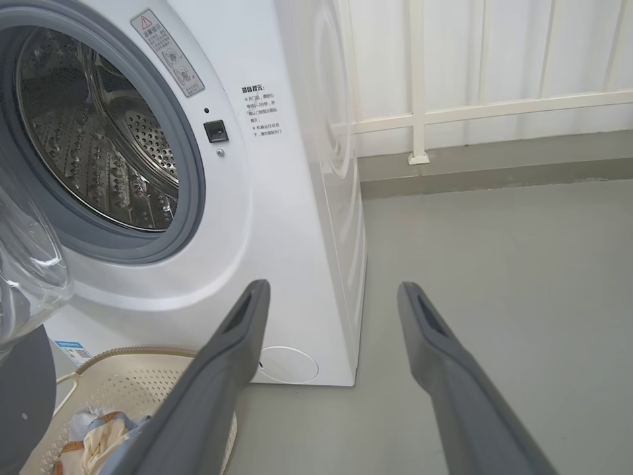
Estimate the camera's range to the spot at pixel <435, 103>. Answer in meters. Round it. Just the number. 1.03
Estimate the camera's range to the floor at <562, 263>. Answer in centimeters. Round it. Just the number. 71
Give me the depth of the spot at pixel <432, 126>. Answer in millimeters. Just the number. 1111
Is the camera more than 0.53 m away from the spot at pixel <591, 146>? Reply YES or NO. YES
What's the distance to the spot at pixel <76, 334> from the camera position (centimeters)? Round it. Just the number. 58
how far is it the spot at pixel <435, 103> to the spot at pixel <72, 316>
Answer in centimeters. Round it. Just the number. 109
